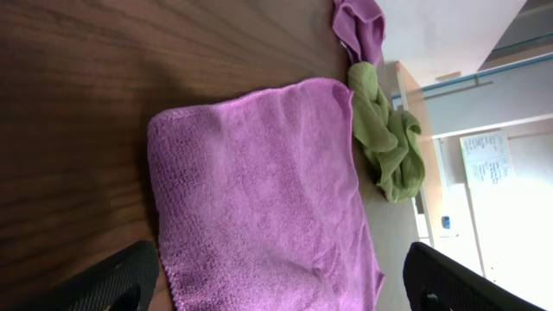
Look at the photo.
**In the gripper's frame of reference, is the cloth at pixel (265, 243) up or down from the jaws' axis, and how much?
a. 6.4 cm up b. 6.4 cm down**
b

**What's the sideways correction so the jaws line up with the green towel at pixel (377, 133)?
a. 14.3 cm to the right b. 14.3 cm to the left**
a

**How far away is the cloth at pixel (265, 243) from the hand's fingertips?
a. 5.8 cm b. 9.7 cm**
b

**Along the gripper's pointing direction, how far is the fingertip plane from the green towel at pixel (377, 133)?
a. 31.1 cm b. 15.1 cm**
a

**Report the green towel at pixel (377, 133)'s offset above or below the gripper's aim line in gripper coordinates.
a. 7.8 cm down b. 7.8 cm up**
a

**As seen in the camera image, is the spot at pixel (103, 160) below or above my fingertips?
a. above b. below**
a

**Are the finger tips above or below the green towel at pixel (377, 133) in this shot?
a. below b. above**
a

